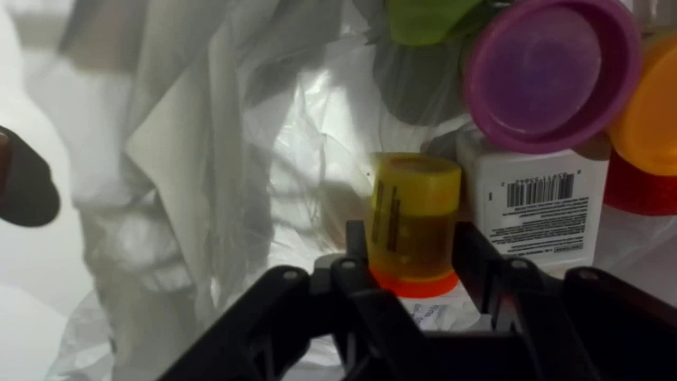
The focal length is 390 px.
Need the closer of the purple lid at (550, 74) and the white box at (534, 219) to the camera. purple lid
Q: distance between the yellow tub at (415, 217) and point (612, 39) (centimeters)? 8.3
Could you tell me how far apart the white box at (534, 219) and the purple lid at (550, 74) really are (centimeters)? 7.0
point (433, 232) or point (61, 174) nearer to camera point (433, 232)
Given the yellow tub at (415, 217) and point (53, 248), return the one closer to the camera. yellow tub at (415, 217)
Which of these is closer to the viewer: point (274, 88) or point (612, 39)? point (612, 39)
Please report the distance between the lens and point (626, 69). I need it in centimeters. 11.8
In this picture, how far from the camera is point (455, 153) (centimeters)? 18.7
